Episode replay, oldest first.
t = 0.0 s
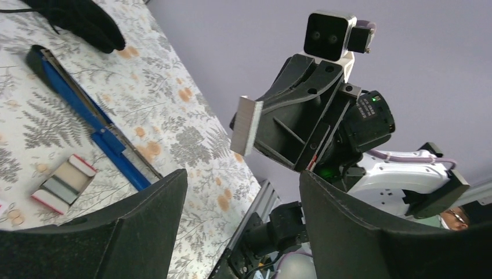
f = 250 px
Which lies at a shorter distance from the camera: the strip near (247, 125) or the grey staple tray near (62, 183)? the strip
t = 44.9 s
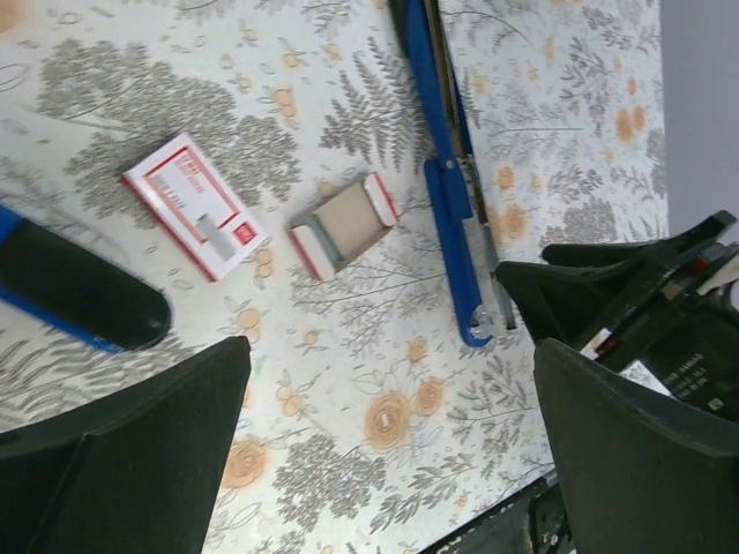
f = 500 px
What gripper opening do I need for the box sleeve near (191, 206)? 3.7 cm
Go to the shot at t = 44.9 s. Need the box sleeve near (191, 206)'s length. 6.7 cm
